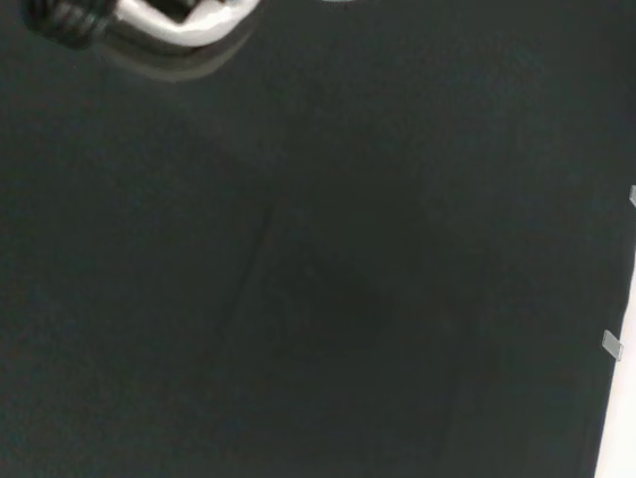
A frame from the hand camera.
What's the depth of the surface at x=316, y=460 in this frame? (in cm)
42.3 centimetres
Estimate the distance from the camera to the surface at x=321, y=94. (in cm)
42.3 centimetres
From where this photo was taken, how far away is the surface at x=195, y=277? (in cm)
36.0 centimetres
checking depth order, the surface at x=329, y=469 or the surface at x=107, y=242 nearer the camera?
the surface at x=107, y=242
